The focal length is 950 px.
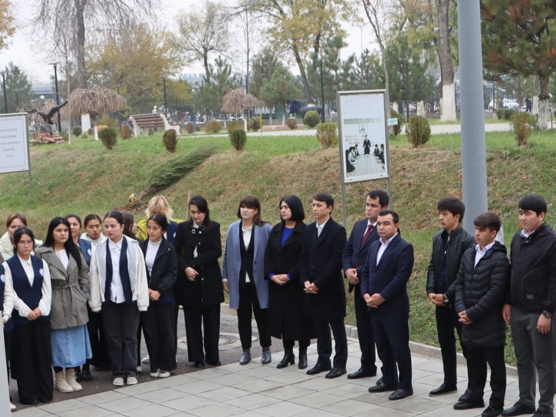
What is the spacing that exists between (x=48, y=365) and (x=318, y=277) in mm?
2886

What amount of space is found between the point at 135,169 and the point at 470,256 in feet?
62.7

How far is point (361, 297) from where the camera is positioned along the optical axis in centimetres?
958

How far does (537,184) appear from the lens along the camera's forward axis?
16.0m

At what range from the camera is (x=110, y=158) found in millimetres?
28391

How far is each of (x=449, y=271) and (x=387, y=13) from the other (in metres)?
53.8

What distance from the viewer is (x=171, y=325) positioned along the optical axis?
10.6 meters

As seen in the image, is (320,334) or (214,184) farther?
(214,184)

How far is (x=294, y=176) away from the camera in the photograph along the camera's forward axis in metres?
21.2

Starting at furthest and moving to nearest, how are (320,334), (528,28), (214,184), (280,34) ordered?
(280,34) > (214,184) > (528,28) > (320,334)

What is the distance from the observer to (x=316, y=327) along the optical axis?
33.5 feet

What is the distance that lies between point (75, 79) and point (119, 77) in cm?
903

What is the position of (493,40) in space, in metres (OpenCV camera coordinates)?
(4.15, -3.23, 18.36)

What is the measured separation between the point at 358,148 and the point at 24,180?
1953 centimetres

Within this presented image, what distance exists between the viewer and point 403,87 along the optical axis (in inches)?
2126

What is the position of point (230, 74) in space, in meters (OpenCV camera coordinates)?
(-3.04, -8.61, 62.19)

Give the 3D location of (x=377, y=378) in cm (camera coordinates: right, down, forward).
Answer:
(107, 182, 1004)

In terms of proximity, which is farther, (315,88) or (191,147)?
(315,88)

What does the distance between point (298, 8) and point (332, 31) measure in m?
2.35

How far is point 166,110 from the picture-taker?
72.0 metres

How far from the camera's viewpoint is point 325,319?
10.1 metres

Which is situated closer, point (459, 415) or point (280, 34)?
point (459, 415)

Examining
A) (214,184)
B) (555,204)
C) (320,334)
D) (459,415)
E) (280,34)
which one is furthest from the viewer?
(280,34)
